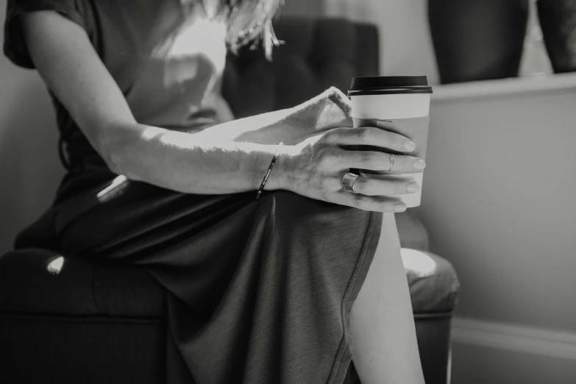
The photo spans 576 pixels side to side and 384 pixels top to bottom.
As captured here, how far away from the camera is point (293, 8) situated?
198cm

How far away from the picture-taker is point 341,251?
2.17 feet

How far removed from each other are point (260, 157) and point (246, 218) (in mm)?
86

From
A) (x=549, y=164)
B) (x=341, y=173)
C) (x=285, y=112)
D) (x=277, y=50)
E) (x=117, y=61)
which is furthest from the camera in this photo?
(x=277, y=50)

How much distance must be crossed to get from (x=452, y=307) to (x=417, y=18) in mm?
1120

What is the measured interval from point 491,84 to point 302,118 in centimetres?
72

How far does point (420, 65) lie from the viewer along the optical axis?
1679 mm

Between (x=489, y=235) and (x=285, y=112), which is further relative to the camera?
(x=489, y=235)

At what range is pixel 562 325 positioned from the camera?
49.4 inches

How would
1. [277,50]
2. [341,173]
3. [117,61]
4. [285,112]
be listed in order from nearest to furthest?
[341,173], [285,112], [117,61], [277,50]

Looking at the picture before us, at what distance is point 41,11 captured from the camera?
0.88 meters

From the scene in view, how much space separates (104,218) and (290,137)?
12.9 inches

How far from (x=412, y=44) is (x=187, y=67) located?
922mm

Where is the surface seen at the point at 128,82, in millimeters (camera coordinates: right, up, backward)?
(-313, 214, -1011)

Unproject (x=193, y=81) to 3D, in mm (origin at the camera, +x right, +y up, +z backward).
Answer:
(-194, 229, -1065)

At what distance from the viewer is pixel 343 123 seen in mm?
746

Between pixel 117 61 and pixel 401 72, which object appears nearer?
pixel 117 61

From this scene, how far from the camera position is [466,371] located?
139 centimetres

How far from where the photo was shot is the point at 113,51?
996mm

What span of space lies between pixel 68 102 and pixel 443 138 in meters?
1.03

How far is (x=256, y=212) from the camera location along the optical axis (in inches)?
27.7

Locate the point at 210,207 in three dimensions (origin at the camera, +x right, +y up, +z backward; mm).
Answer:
(-116, -23, -770)

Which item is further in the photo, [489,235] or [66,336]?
[489,235]
